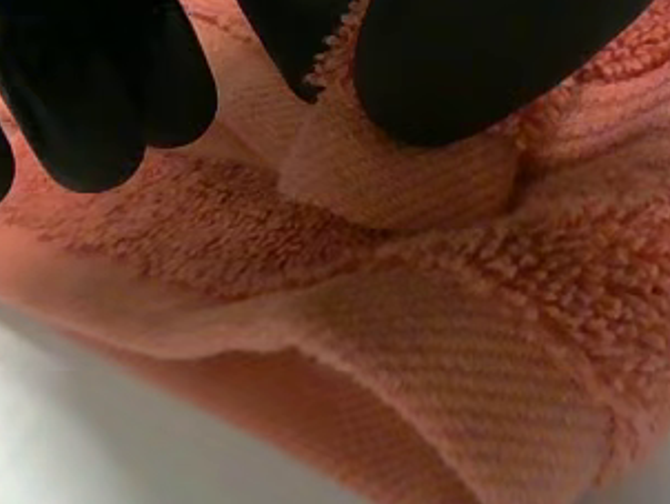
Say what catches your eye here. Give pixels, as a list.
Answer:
- orange terry towel (633, 238)

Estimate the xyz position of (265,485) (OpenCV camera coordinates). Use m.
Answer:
(-0.012, 0.037, 0.143)

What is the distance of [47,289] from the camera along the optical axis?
17.9cm

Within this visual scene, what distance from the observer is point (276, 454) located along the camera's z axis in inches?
5.75

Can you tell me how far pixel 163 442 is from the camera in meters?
0.151

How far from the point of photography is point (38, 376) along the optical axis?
0.559ft

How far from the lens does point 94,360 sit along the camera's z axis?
169 millimetres

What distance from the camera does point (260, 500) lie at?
5.55 inches

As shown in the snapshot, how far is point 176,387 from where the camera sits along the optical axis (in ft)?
0.515

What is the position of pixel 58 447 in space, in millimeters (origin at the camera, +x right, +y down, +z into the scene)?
(-51, 36, 157)

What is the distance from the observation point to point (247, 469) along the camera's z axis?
145 millimetres
